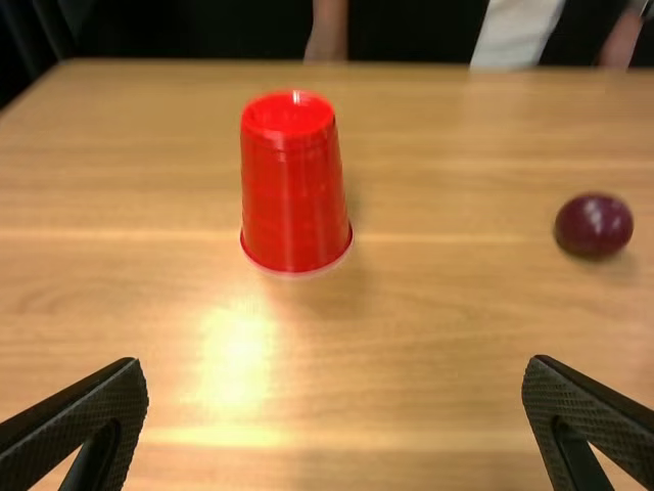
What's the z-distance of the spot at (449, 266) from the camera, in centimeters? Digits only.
32.1
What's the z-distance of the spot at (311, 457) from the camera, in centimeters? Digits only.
22.3
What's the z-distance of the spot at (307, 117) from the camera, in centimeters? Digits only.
26.0
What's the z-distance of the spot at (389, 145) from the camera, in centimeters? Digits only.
43.9
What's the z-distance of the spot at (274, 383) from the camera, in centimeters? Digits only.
25.3
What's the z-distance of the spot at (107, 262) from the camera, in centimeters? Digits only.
32.0
